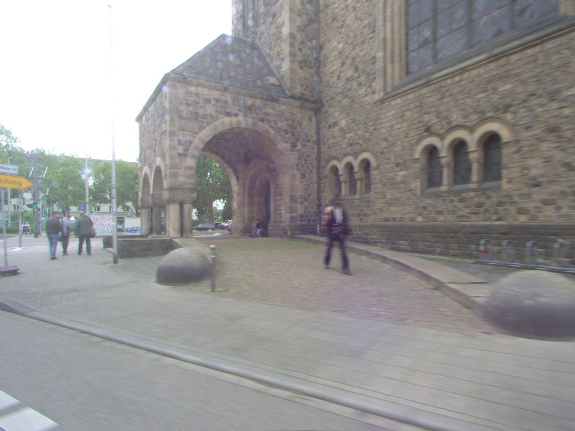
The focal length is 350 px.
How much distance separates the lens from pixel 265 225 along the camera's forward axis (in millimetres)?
18820

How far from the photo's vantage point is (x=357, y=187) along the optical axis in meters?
15.2

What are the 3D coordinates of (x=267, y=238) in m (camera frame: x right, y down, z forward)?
(-1.00, 1.09, 17.53)

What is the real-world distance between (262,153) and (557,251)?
1324cm

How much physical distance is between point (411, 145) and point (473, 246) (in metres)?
4.16

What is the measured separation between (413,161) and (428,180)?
2.75ft

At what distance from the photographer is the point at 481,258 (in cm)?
957

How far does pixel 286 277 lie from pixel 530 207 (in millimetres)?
6842

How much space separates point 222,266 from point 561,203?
352 inches

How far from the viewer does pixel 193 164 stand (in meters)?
14.3

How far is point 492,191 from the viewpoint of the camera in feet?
33.2

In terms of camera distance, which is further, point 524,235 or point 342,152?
point 342,152

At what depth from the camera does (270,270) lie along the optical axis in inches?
357

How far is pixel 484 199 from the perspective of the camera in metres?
10.3

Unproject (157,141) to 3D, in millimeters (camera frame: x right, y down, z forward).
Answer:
(-5689, -3119, 15852)

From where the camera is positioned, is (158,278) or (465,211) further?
(465,211)

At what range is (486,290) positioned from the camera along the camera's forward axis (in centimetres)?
586

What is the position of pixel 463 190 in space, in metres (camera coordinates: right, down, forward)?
(5.55, -0.76, 10.89)

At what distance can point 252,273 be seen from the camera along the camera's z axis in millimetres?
8820

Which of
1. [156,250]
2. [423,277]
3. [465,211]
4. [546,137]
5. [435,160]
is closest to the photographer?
[423,277]

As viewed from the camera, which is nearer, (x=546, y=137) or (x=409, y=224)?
(x=546, y=137)

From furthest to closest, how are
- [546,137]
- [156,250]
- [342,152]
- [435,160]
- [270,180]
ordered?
[270,180]
[342,152]
[156,250]
[435,160]
[546,137]

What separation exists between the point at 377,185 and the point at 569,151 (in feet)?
21.6
